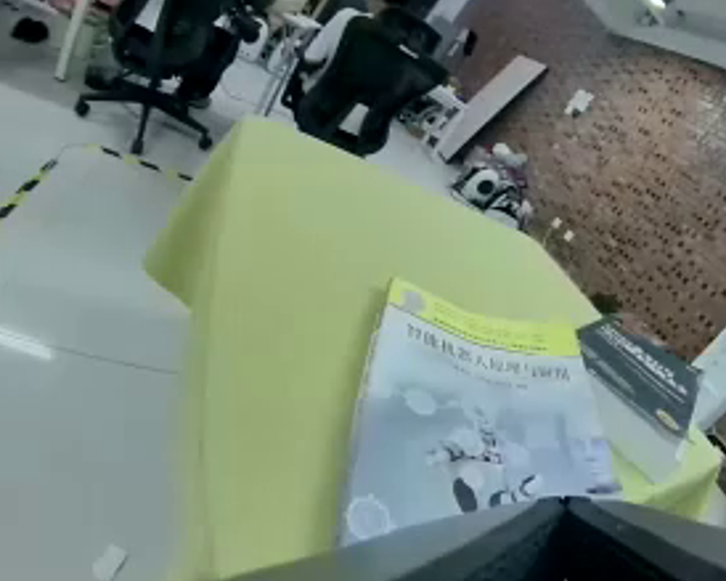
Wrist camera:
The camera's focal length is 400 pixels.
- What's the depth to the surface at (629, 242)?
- Approx. 2711mm
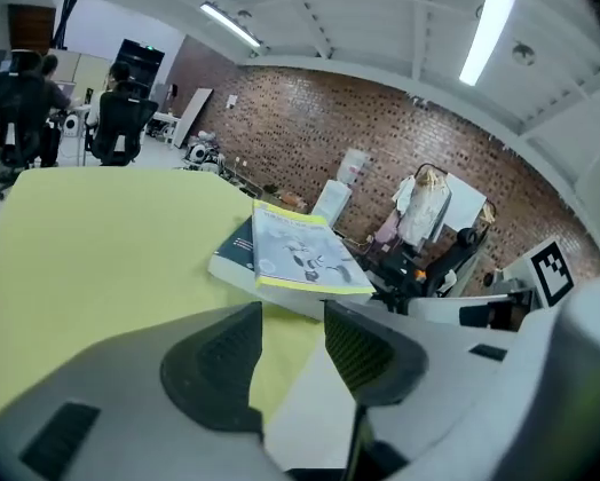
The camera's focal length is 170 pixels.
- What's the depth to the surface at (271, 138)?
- Approx. 2773mm
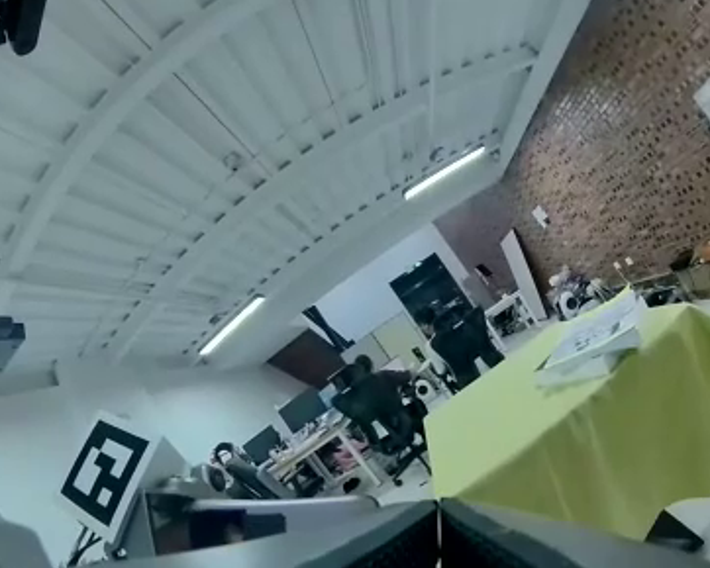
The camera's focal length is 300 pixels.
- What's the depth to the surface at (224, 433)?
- Approx. 3621mm
